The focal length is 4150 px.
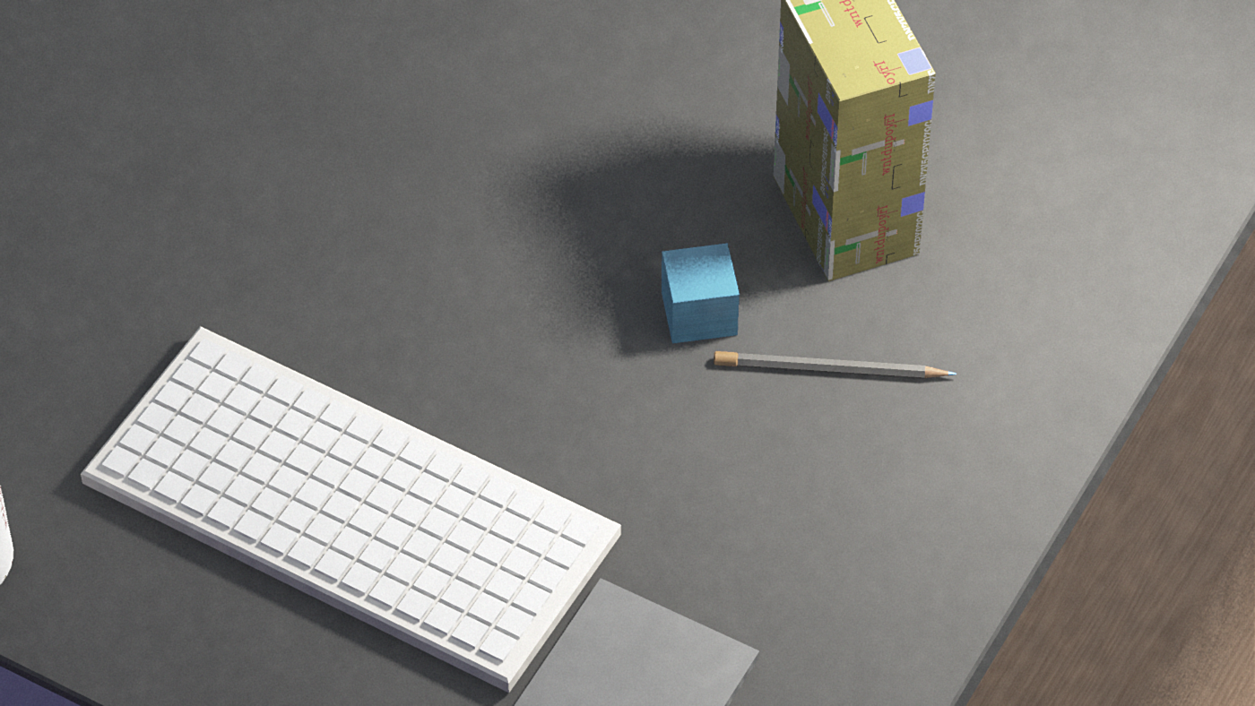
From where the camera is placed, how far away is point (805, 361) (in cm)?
255.9

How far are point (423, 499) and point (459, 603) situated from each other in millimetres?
80

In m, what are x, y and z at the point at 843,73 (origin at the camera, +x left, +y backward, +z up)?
(-0.129, -2.482, 0.167)

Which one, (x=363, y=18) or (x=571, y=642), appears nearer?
(x=571, y=642)

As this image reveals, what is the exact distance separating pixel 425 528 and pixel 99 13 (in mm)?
486

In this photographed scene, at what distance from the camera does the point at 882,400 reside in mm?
2550

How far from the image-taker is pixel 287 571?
2.46 m

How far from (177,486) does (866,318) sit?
1.453 feet

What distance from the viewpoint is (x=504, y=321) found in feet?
8.49

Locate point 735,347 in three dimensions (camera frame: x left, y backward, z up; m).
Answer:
(-0.067, -2.576, 0.004)

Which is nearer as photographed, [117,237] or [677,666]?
[677,666]

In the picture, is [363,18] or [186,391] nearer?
[186,391]

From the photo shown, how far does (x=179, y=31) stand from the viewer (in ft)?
8.98

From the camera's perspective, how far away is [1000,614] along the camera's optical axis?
96.62 inches

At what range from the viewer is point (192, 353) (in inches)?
100.44

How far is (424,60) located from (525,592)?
44.0 cm

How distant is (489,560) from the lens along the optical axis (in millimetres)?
2458
